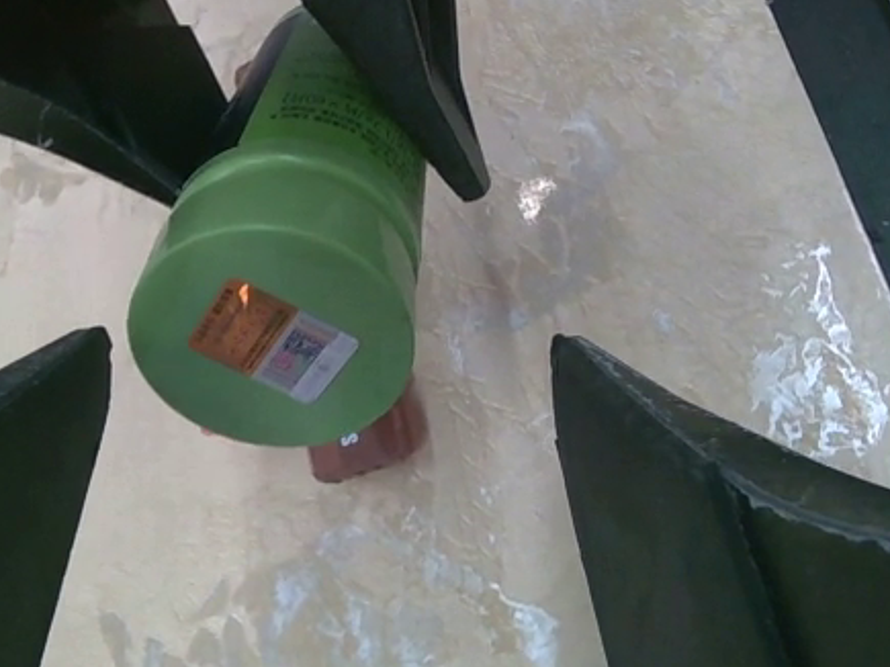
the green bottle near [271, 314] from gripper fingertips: 21 mm
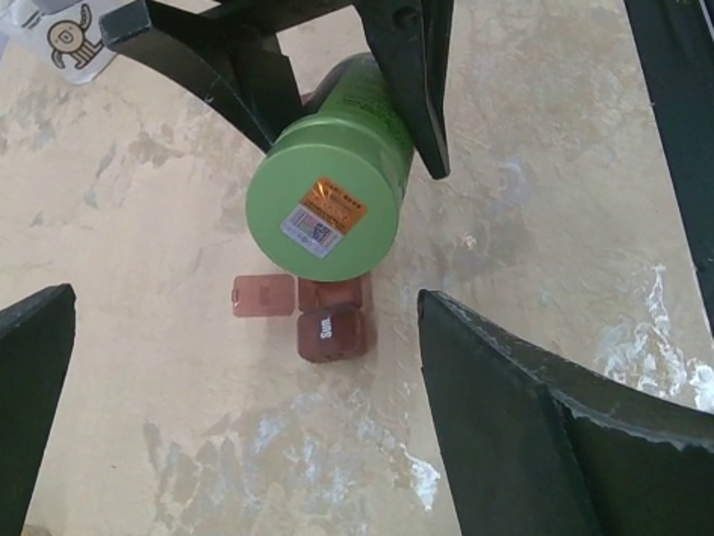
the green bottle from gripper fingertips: 51 mm
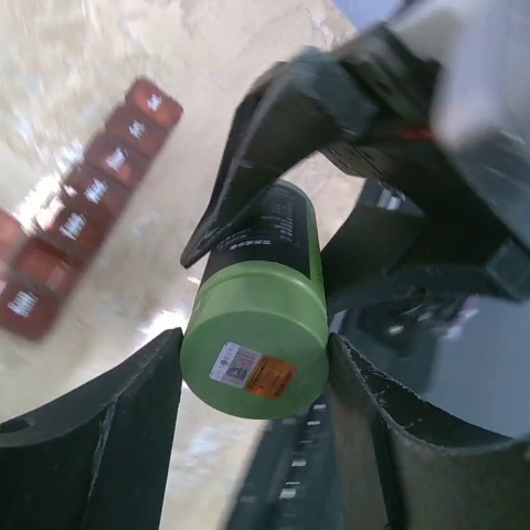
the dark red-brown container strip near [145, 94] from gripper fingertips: 240 mm
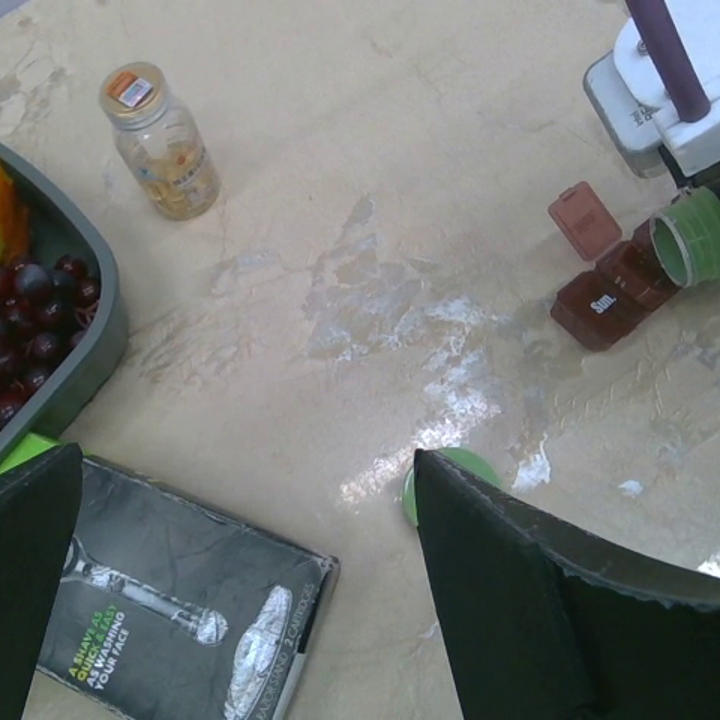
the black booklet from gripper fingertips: 151 mm
